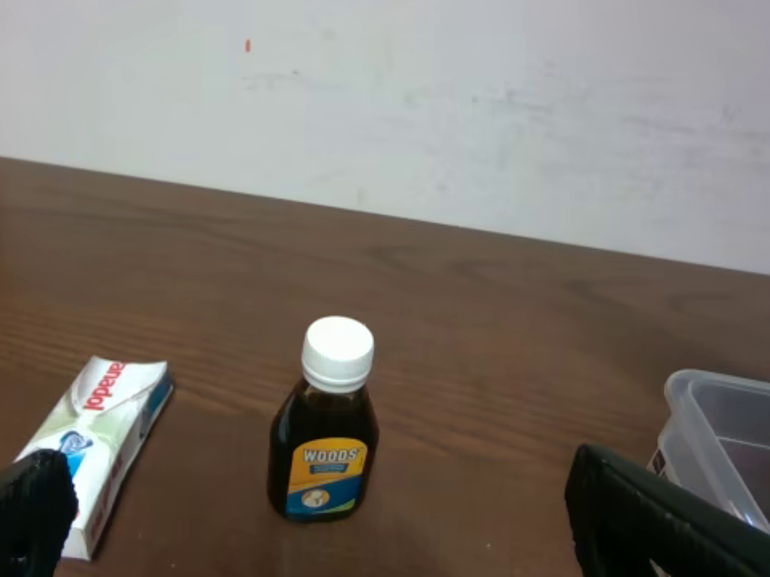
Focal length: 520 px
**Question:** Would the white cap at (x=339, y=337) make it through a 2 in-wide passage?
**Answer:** Yes.

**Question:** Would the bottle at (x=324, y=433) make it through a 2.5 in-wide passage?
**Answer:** Yes.

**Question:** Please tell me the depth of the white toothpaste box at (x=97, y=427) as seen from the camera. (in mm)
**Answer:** 269 mm from the camera.

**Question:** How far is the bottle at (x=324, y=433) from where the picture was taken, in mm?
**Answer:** The camera is 232 mm from the bottle at (x=324, y=433).

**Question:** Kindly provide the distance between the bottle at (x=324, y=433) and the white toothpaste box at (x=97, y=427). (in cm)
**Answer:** They're about 12.3 cm apart.

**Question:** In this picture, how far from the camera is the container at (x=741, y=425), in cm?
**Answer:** 24.6 cm or so.

